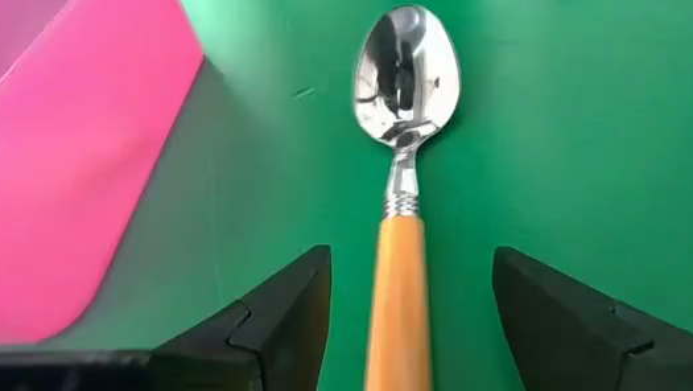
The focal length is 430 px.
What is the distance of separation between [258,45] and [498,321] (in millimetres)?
187

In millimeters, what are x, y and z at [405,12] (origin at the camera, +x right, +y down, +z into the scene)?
(23, -70, 161)

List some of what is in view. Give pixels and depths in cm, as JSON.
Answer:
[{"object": "orange-handled spoon", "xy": [401, 212], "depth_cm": 12.6}, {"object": "pink tray", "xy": [40, 145], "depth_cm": 14.5}]

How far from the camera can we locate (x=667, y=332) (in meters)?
0.061

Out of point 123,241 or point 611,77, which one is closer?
point 611,77

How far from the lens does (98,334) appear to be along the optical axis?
0.150 metres

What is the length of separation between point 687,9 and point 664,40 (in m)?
0.019

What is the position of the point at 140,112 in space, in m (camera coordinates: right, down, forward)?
(-0.090, -0.036, 0.192)

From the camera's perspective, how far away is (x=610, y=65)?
0.146 meters

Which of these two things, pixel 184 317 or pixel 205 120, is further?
pixel 205 120

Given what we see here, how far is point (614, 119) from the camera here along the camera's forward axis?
132mm

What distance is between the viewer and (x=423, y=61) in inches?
6.06

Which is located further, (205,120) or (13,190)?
(205,120)

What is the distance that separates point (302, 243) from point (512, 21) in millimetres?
128

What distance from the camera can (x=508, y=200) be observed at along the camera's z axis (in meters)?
0.128

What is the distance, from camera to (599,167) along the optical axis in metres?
0.124

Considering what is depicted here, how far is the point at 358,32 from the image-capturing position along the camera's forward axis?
207 millimetres
